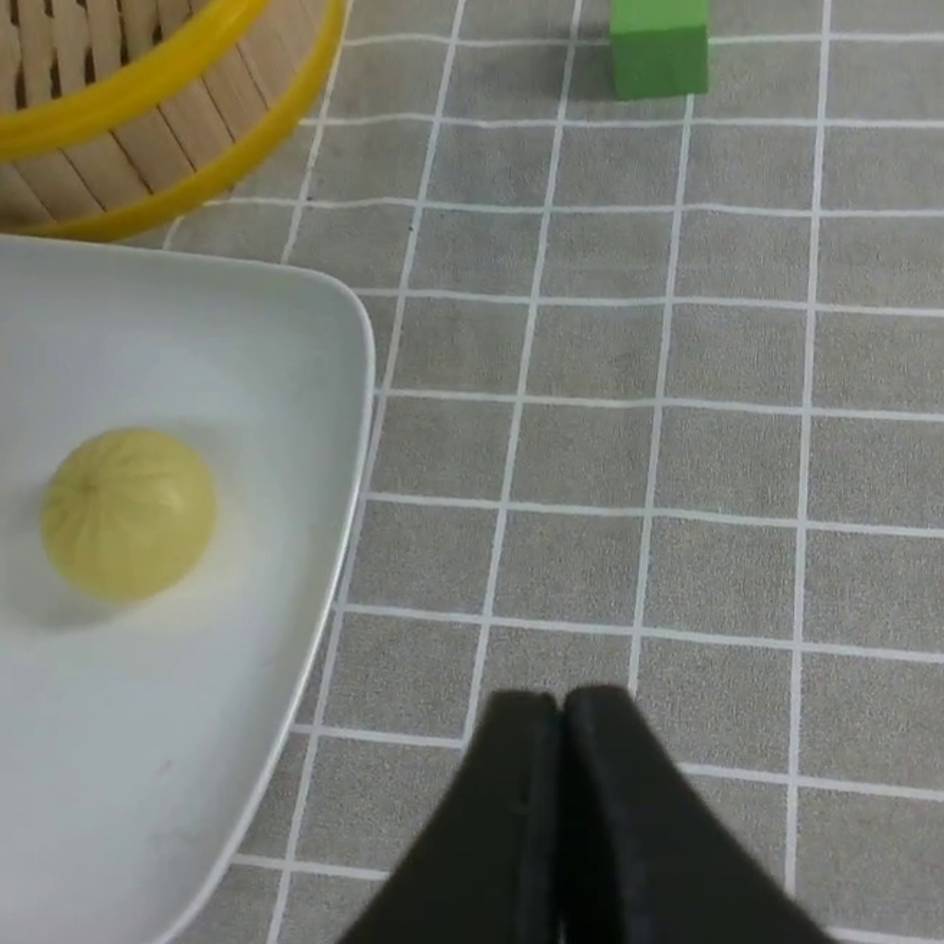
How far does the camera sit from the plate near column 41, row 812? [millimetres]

404 mm

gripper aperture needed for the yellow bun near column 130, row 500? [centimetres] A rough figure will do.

5 cm

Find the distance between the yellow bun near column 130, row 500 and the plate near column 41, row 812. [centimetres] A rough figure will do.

10 cm

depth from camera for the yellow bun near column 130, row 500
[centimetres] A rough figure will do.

41 cm

